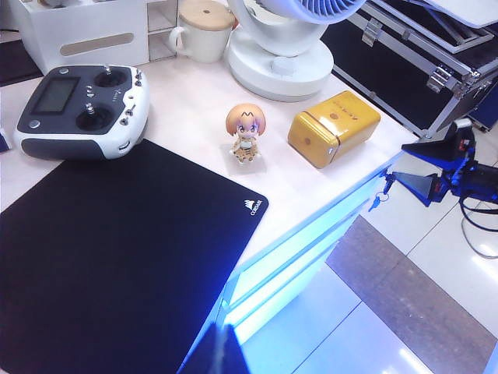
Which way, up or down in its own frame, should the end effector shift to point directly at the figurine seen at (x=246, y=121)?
Down.
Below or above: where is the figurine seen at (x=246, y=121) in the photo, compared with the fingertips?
Above.
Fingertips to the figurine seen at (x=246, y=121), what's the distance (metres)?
Roughly 0.397 m.
